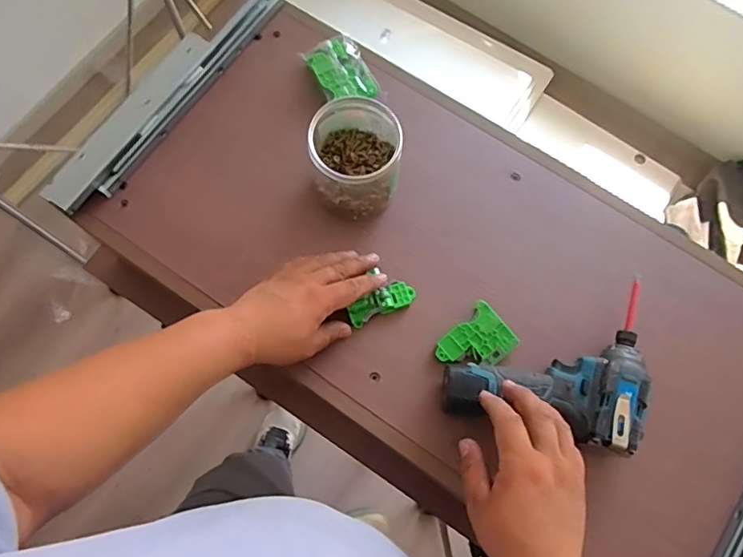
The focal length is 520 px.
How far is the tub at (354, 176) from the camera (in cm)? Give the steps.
Edges: (354, 96), (354, 216)
Physical size ≈ 13.5 cm
Size in the image = 216 - 96 = 120 px
Depth = focal length · physical size / size in the image = 520 · 13.5 / 120 = 58.5 cm
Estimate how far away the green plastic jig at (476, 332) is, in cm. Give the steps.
Edges: (440, 362), (494, 310)
Physical size ≈ 8.0 cm
Size in the image = √((494 - 440)² + (362 - 310)²) = 75 px
Depth = focal length · physical size / size in the image = 520 · 8.0 / 75 = 55.5 cm
